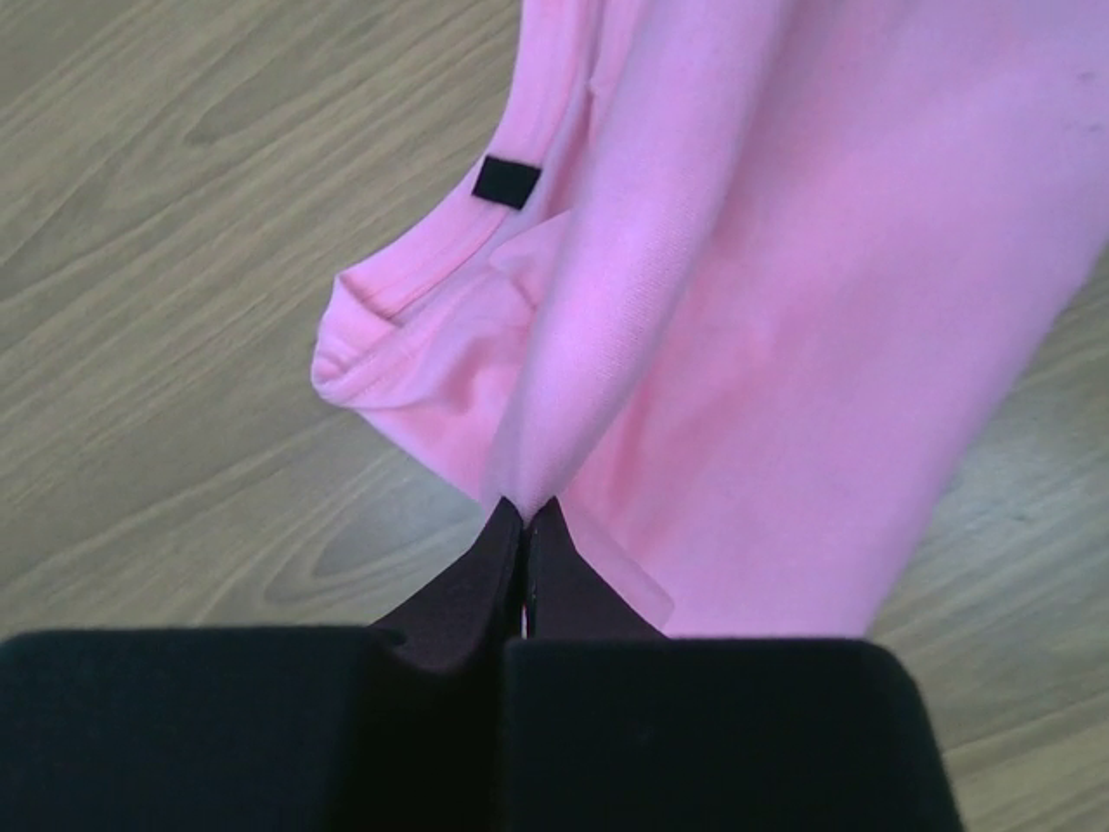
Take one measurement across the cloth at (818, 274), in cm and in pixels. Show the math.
Physical size: about 19.3 cm
Edge pixels: (514, 84), (1004, 391)
Size in the image = sqrt((1004 - 514)^2 + (391 - 84)^2) = 578 px
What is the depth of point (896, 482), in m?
0.207
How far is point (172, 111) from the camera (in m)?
0.262
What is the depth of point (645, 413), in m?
0.207
